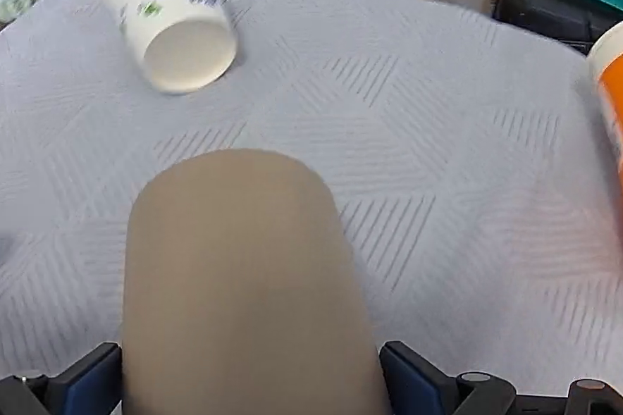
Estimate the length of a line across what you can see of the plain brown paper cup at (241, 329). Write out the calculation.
Real size ≈ 6.4 cm
Endpoints: (120, 331), (375, 327)
Size in pixels = √((375 - 120)² + (331 - 327)²) = 255 px
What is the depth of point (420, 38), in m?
0.295
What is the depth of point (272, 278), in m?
0.122
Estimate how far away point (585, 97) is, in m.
0.257
